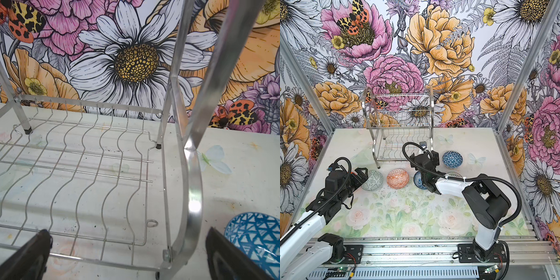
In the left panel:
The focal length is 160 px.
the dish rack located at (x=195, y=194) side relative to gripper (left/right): Right.
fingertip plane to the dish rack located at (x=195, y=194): 2.9 cm.
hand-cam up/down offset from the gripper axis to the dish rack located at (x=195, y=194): Up: 0.5 cm.
